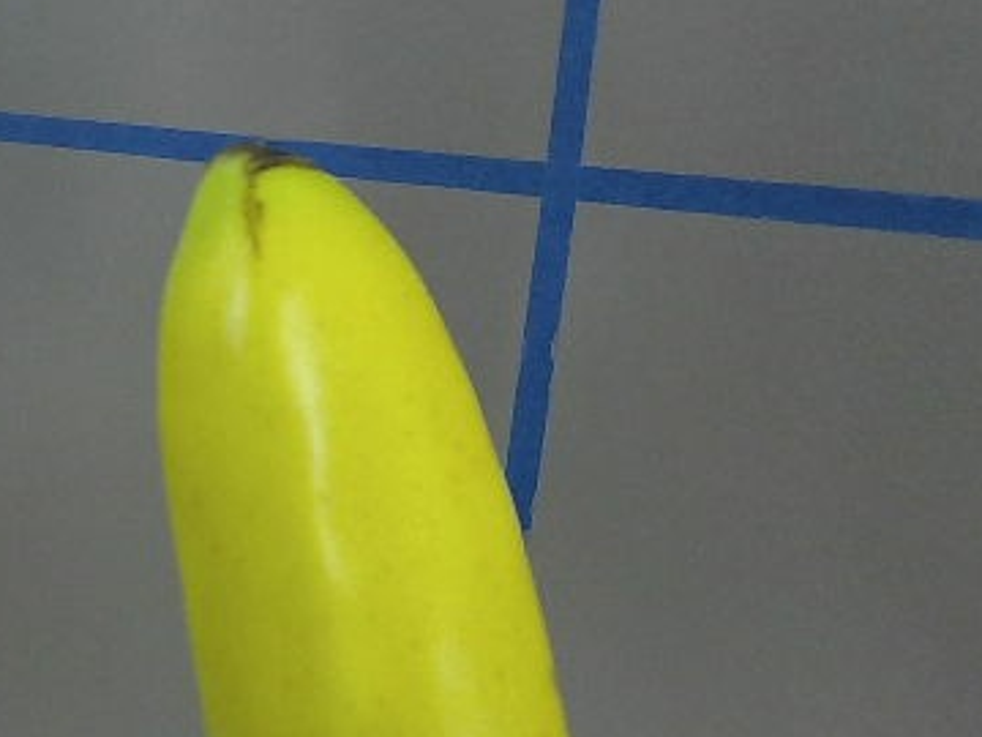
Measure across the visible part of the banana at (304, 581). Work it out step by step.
True size ≈ 4.0 cm
Opposite edges: (186, 601), (523, 546)
Size in pixels = √((523 - 186)² + (601 - 546)²) = 341 px
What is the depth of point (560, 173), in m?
0.36
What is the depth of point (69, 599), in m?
0.43
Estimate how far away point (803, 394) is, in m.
0.33
